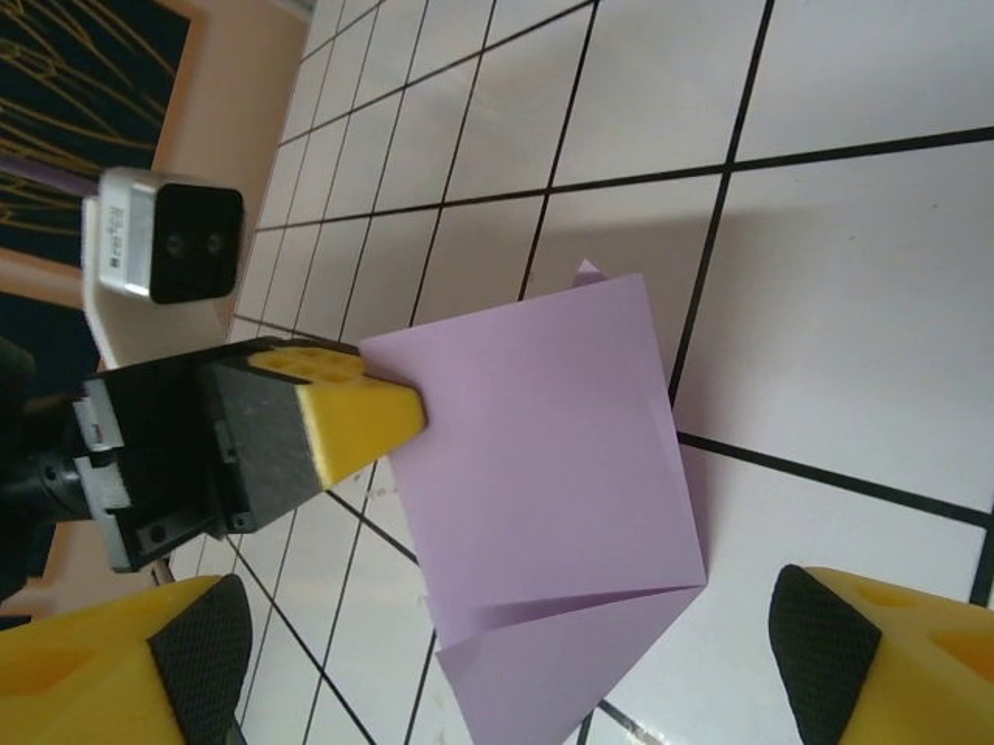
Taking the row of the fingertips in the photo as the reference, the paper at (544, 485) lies above it.
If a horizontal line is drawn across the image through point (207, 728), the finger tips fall above it.
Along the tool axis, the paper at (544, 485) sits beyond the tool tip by 3.7 in.
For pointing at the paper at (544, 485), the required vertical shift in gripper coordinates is down.
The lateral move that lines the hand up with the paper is 0.5 in to the right.
